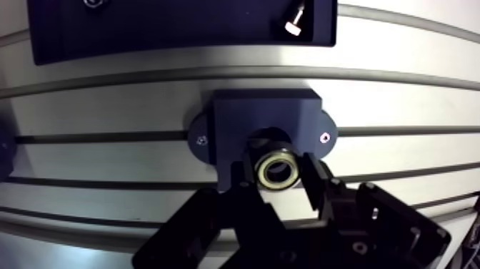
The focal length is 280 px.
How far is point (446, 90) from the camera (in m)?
0.200
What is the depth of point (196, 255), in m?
0.106
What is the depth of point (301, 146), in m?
0.196
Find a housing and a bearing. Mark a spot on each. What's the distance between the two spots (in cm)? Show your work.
Housing: pixel (239, 121), depth: about 18.7 cm
Bearing: pixel (277, 171), depth: about 18.1 cm
Difference in the image plane: about 4.2 cm
Depth difference = 18.7 - 18.1 = 0.6 cm
Distance = sqrt(difference in the image plane^2 + depth difference^2) = sqrt(4.2^2 + 0.6^2) = 4.2 cm
